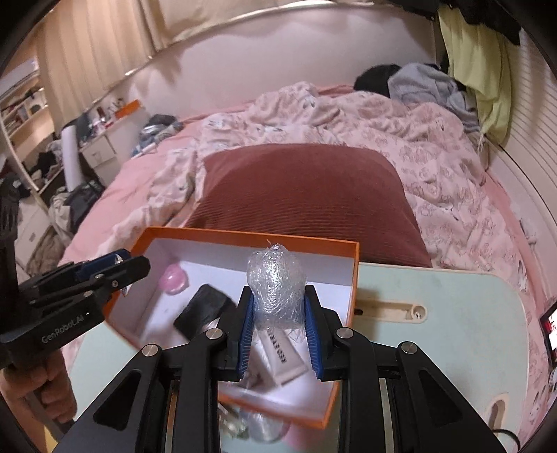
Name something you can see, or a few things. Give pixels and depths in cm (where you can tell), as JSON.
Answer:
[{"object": "rumpled pink duvet", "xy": [434, 146], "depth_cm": 44.4}, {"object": "orange box", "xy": [243, 236], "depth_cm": 18.1}, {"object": "red-brown pillow", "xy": [303, 194], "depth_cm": 21.6}, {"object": "white tube", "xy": [282, 359]}, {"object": "pale green table", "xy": [434, 314], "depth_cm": 15.0}, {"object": "desk", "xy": [96, 146]}]

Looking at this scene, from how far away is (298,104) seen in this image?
638 mm

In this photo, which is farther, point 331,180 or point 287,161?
point 287,161

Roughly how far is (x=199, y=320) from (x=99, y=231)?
79.0cm

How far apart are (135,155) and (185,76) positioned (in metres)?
0.586

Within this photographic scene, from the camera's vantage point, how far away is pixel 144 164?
94.8 cm

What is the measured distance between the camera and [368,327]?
0.535 ft

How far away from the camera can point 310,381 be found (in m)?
0.141

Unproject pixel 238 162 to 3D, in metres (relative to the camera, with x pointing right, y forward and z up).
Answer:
(-0.054, 0.276, 0.101)

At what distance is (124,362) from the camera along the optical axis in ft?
0.572

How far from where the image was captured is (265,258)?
0.116 m

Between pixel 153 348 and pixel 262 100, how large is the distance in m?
0.850

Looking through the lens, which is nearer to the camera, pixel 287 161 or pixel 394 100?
pixel 287 161

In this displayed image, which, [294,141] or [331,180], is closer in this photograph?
[331,180]

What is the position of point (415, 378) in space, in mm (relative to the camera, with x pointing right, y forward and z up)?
(43, 45, -44)

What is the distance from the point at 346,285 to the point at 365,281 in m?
0.022

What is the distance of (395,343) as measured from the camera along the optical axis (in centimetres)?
14.6

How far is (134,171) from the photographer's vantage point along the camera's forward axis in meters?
0.921
